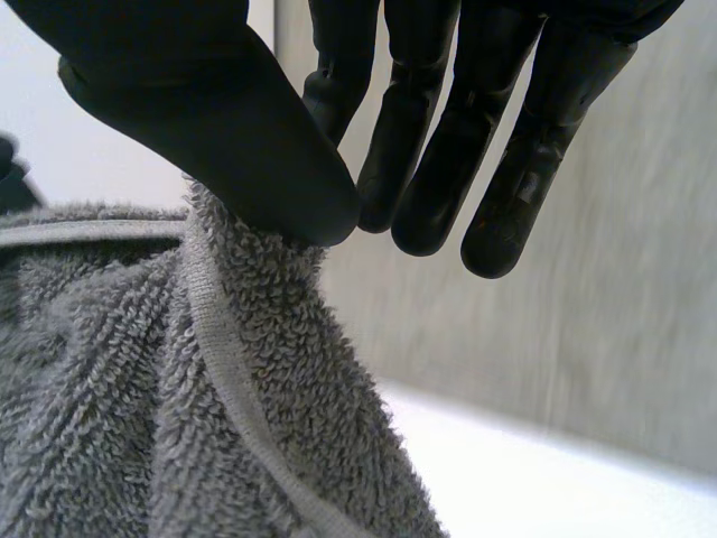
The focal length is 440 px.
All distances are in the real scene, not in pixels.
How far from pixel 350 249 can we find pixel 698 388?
544 mm

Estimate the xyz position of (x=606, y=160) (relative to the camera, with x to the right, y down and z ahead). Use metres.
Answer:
(0.316, -0.131, 0.548)

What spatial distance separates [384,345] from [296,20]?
0.66 m

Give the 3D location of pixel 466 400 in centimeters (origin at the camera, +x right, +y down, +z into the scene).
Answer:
(17.6, 21.3, 69.2)

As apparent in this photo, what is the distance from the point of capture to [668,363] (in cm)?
52.1

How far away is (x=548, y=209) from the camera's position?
59.7 centimetres

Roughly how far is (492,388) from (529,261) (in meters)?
0.20

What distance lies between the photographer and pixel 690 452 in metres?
0.51

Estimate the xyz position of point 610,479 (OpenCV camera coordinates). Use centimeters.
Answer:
(29.8, 25.0, 51.0)

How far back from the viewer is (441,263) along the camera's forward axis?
705 millimetres

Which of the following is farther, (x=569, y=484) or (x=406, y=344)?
(x=406, y=344)

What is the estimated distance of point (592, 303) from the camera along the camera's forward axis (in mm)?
570

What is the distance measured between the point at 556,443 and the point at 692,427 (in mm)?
157

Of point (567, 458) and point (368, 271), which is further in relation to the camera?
point (368, 271)

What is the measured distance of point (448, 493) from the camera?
474mm

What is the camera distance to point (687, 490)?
1.623ft

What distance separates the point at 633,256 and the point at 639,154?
12.3cm

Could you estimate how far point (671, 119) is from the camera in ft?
1.65

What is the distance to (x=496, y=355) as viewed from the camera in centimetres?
65.6

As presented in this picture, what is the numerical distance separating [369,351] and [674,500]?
0.47 meters
